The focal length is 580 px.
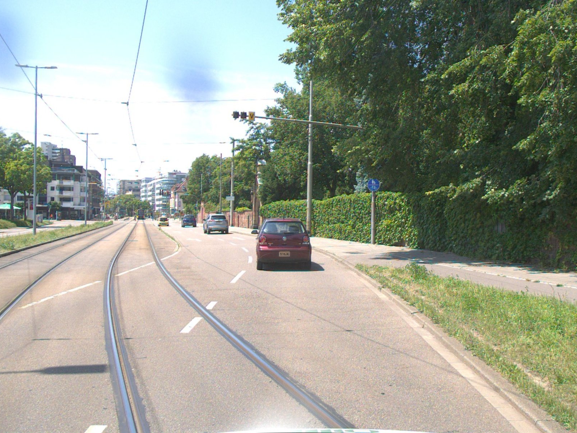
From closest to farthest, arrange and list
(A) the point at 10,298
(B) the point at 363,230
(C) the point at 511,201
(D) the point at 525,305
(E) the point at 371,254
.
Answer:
(D) the point at 525,305 → (A) the point at 10,298 → (C) the point at 511,201 → (E) the point at 371,254 → (B) the point at 363,230

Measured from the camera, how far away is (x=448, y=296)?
10.4 metres

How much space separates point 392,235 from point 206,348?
20.2 metres

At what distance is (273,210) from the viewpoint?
50625 millimetres

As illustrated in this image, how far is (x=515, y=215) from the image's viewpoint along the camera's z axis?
1704cm

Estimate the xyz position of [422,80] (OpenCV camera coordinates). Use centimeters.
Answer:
(391, -379, 1695)

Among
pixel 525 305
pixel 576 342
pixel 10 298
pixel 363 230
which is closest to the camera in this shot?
pixel 576 342

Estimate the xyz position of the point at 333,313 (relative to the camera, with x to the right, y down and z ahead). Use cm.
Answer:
(74, 154, 967)

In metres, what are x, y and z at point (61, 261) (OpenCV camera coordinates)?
(-8.09, 1.52, 20.96)

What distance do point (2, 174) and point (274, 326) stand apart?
242ft

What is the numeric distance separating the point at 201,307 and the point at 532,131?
1030 centimetres

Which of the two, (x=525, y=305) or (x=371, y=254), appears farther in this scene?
(x=371, y=254)

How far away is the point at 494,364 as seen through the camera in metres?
5.82

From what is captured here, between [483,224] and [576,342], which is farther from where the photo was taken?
[483,224]

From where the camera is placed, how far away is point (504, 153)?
16.2 m

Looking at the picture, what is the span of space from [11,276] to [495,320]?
12663mm

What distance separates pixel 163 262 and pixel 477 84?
11.8 m

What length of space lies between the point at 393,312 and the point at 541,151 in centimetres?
650

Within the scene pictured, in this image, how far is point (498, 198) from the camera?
15.6 meters

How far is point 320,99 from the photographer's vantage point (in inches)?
2091

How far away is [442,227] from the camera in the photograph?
2209cm

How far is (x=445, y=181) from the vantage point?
19617 millimetres
